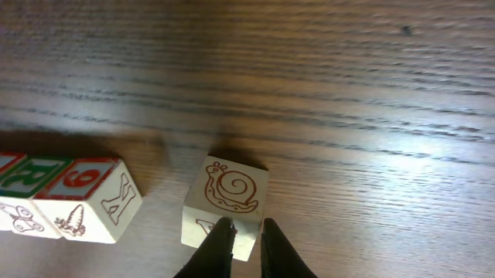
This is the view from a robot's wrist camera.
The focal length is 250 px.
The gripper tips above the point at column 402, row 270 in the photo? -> Yes
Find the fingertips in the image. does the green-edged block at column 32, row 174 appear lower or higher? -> Higher
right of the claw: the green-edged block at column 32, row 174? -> No
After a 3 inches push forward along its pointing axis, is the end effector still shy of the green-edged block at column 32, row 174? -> No
